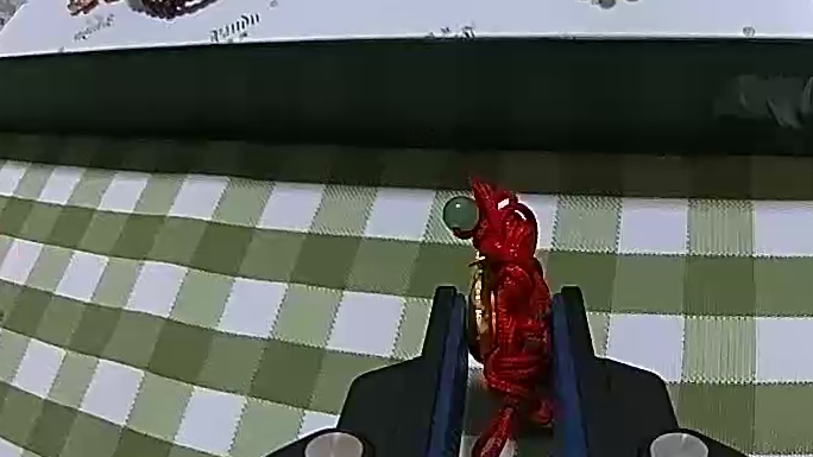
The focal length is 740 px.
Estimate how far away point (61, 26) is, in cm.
25.5
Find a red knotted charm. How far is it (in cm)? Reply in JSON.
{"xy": [505, 284], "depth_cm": 11.1}
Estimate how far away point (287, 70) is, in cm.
16.4
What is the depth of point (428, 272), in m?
0.155
